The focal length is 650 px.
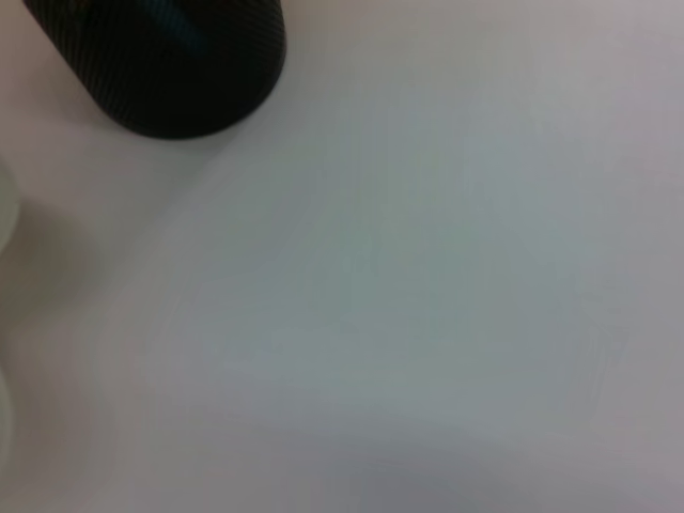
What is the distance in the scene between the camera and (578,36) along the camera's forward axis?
0.249 metres

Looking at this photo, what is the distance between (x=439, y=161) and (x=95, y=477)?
6.15 inches

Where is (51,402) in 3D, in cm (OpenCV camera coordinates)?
(-9.2, 4.7, 21.5)

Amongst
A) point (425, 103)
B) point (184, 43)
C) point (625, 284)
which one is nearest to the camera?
point (184, 43)

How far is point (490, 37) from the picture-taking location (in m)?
0.251

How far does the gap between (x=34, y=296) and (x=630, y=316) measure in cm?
20.0

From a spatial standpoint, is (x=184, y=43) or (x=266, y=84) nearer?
(x=184, y=43)

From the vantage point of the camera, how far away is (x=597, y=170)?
0.759 ft

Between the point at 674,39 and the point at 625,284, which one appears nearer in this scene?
the point at 625,284

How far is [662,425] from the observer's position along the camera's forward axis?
203mm

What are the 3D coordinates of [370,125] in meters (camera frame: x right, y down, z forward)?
(0.013, -0.050, 0.242)

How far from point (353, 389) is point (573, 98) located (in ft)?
0.437

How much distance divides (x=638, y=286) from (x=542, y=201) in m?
0.042

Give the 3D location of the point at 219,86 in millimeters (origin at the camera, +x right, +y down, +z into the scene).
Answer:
(-39, -58, 219)

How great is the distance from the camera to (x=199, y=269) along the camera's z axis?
0.744 ft

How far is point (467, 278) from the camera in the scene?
8.71 inches

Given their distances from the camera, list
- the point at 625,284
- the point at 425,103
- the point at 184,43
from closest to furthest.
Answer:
the point at 184,43 → the point at 625,284 → the point at 425,103

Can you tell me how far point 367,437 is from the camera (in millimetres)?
206

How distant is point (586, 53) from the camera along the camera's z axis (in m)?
0.247

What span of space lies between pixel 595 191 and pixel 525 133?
32 mm

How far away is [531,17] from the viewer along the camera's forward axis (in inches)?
9.96

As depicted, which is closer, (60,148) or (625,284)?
(625,284)

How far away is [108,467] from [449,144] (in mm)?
159
